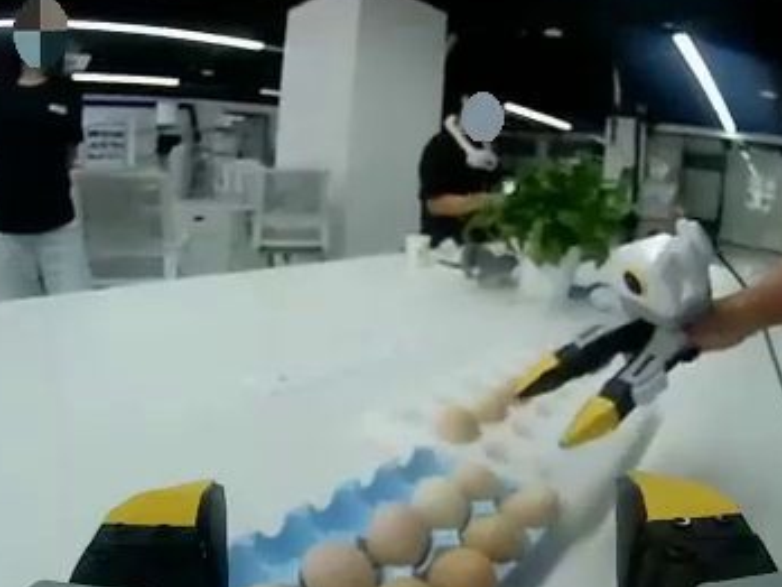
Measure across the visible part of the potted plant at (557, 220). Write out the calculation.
Real size ≈ 25.1 cm
Edge pixels: (518, 177), (591, 258)
Size in pixels = √((591 − 518)² + (258 − 177)²) = 109 px
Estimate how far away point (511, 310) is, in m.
0.973
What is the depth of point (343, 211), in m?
3.630
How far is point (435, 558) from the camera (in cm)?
25.2
